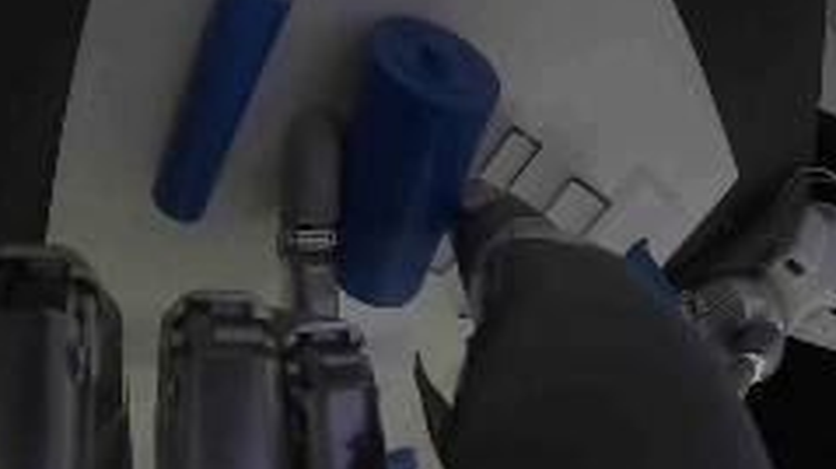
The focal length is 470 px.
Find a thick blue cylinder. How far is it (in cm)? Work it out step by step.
Location: (404, 148)
Opposite edges: (346, 146), (462, 185)
Size in pixels = sqrt((462 - 346)^2 + (185 - 146)^2) = 122 px
True size: about 2.9 cm
Distance = focal length * true size / size in pixels = 470 * 2.9 / 122 = 11.2 cm
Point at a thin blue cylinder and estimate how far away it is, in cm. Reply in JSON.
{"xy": [218, 85], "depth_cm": 8.9}
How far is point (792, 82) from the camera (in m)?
0.259
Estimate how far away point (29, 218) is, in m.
0.102
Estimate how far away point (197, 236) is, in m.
0.129
